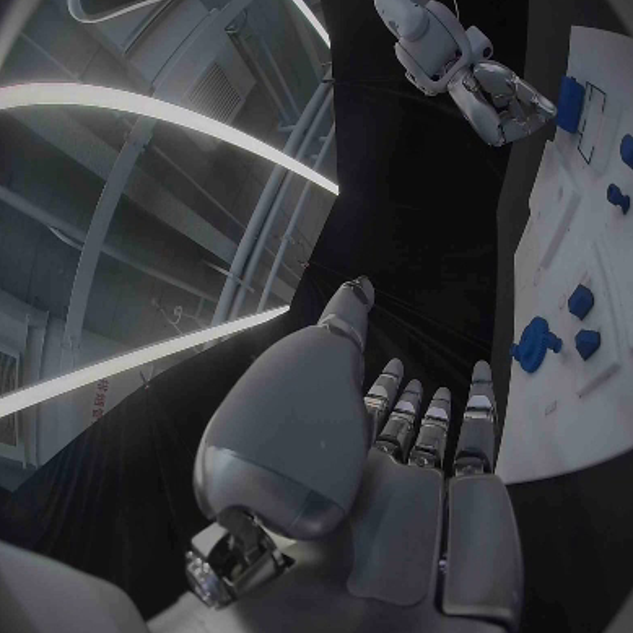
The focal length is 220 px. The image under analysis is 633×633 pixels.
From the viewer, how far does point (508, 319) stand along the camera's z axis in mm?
259

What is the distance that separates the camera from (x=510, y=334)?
0.243 meters

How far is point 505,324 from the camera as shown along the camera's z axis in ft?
0.882

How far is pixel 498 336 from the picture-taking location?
284mm
